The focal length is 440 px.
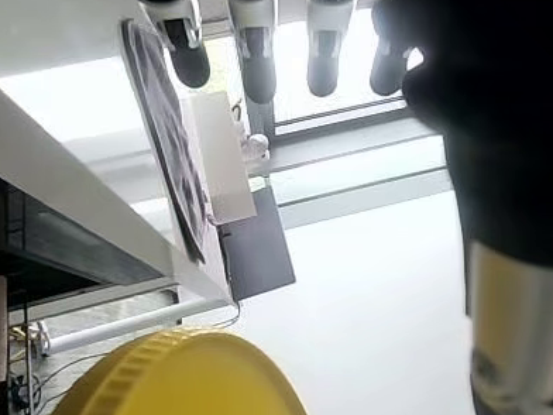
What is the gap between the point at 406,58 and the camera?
0.14 m

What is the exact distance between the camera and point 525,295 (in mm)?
66

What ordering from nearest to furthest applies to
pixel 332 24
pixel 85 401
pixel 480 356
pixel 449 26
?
pixel 449 26 → pixel 480 356 → pixel 332 24 → pixel 85 401

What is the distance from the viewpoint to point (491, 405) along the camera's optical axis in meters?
0.09

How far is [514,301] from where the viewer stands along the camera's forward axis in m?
0.07

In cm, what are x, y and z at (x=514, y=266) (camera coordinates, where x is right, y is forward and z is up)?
(3.6, 6.4, -0.9)

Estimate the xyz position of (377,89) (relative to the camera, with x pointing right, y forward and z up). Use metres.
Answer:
(0.038, 0.161, 0.045)

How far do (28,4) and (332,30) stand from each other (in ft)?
0.49

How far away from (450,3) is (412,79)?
0.042 feet

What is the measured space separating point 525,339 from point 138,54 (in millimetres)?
434

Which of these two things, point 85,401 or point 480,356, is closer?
point 480,356

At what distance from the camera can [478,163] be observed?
0.190ft

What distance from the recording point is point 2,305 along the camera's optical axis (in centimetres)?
53.3

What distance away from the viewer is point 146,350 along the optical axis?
0.21 m

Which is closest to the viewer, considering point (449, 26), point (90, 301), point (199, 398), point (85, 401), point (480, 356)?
point (449, 26)

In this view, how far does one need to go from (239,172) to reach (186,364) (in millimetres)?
783

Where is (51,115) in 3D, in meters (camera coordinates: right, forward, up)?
(-0.103, 0.212, 0.043)

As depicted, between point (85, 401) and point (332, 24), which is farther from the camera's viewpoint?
point (85, 401)

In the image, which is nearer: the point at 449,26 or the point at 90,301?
the point at 449,26

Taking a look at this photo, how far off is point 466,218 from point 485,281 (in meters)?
0.01

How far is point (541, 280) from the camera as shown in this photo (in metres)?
0.06

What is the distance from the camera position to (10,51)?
0.18m

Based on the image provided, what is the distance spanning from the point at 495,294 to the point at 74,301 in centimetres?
75.6
